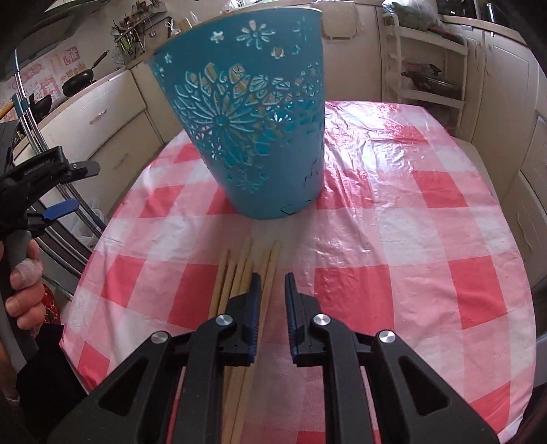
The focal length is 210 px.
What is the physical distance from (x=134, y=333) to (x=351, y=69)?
1185 millimetres

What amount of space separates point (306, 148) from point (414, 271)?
11.9 centimetres

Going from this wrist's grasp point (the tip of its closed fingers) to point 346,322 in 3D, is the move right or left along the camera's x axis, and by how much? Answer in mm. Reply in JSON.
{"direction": "right", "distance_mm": 45}

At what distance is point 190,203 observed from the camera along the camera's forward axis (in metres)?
0.23

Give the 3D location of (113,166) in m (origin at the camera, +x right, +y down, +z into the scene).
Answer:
(-0.951, -0.371, 0.942)

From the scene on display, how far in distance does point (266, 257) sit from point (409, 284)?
4.34 inches

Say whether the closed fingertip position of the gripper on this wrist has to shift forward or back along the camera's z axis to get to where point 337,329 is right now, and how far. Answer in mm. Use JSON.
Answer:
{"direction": "back", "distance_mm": 57}

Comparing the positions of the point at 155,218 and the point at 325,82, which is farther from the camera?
the point at 325,82

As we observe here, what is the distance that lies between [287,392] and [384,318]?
0.250 feet

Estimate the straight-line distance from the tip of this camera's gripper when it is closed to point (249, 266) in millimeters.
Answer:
37

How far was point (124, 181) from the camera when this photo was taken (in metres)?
1.06

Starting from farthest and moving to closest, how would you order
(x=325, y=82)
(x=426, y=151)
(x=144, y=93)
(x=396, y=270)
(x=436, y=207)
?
1. (x=144, y=93)
2. (x=325, y=82)
3. (x=426, y=151)
4. (x=436, y=207)
5. (x=396, y=270)

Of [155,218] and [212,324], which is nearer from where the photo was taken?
[212,324]

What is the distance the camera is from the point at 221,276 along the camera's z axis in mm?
158

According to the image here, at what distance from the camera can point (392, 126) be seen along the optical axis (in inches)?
9.85

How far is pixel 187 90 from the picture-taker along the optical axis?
92 millimetres

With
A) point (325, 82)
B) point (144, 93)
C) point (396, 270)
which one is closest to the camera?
point (396, 270)

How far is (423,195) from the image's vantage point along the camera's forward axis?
16.6 cm

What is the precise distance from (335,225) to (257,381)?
13.1cm

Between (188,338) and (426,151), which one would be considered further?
(426,151)

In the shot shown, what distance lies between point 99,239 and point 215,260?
207 millimetres

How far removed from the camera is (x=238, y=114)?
0.344 feet

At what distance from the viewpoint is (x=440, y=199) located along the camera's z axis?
15.7 centimetres

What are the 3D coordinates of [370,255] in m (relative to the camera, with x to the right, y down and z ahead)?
(0.072, 0.020, 0.144)

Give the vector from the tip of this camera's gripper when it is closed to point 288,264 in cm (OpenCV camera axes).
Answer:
(1.0, -0.9, 2.6)

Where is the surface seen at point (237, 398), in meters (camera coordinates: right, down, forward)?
(-0.022, 0.105, 0.097)

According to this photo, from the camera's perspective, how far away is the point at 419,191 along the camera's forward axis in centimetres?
17.0
